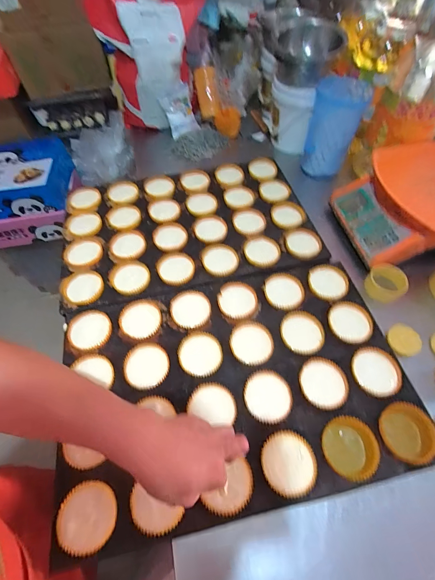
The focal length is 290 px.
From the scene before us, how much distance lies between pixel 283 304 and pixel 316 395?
0.174m

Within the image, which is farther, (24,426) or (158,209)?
(158,209)

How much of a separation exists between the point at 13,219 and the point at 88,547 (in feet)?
3.535

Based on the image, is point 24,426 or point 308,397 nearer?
point 24,426

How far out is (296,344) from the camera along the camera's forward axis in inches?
20.11

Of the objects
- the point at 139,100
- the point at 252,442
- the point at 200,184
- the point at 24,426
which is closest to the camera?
the point at 24,426

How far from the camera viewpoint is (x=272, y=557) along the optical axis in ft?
1.259

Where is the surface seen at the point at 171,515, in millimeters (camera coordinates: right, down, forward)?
(-62, 303, 384)

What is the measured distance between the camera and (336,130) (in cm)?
73.1

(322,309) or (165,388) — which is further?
(322,309)

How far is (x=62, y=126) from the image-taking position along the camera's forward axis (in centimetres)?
110.0

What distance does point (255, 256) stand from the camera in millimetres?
636

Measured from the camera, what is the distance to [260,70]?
0.916m

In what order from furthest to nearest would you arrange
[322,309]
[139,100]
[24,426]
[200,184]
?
[139,100]
[200,184]
[322,309]
[24,426]

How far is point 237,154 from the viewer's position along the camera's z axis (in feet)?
3.073

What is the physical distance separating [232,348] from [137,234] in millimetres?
358

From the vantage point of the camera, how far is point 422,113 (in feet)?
2.157

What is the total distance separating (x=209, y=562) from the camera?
380mm

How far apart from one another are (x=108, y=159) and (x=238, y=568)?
1152mm

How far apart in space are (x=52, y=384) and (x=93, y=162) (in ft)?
3.295

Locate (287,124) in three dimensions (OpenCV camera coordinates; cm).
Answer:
(20.4, -48.0, 82.9)

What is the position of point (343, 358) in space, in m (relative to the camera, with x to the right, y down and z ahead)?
(0.227, 0.122, 0.514)

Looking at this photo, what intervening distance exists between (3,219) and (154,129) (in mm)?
647
